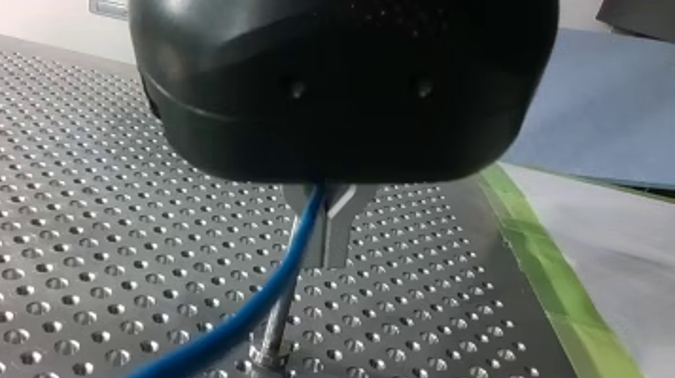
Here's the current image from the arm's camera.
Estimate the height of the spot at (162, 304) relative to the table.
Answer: Its height is 0.000 meters.
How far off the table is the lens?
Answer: It's 0.159 meters up.
